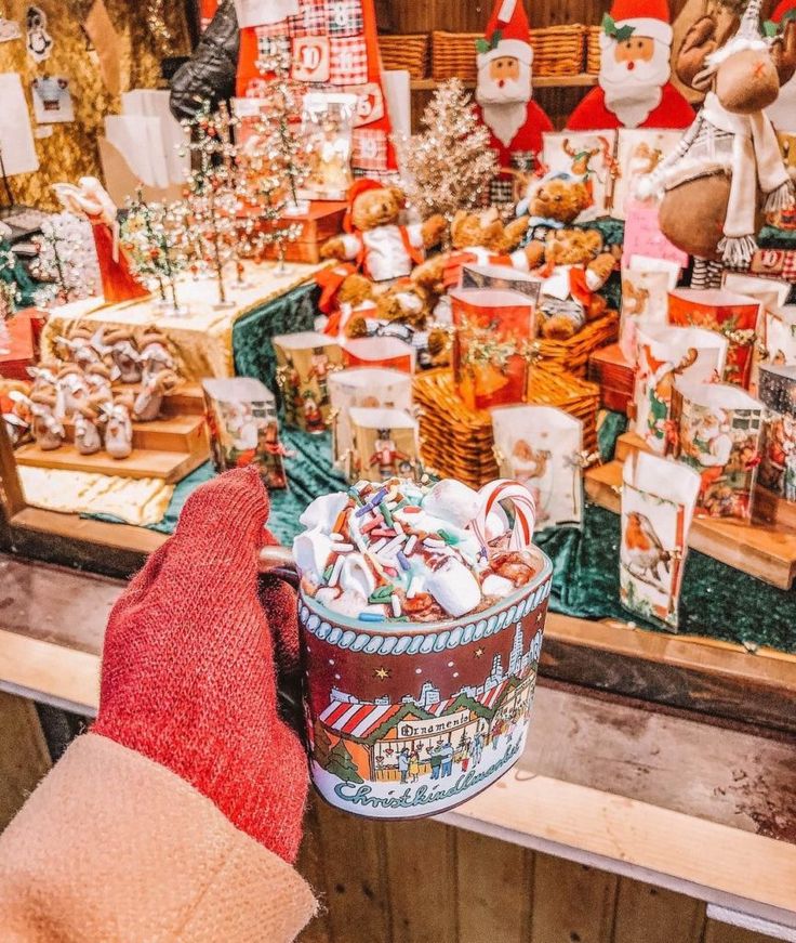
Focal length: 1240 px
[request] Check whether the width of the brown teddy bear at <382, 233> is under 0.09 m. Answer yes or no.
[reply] No.
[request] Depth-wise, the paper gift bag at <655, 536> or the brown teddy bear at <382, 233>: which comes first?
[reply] The paper gift bag.
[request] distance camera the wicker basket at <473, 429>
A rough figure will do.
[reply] Around 1.5 m.
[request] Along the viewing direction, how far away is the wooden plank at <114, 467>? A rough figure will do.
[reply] Around 1.7 m.
